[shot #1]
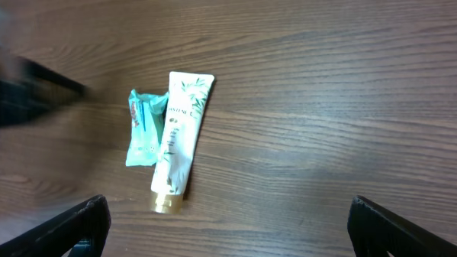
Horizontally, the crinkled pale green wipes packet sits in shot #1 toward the left.
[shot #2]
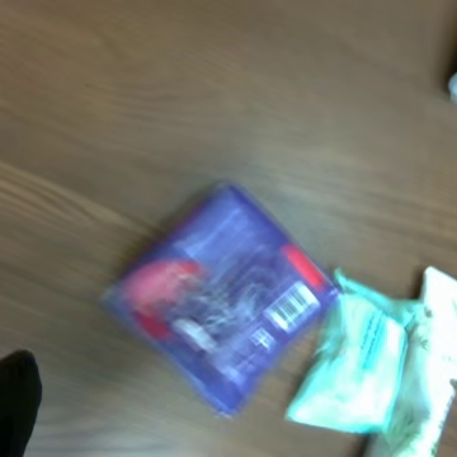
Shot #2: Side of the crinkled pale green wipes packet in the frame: right.
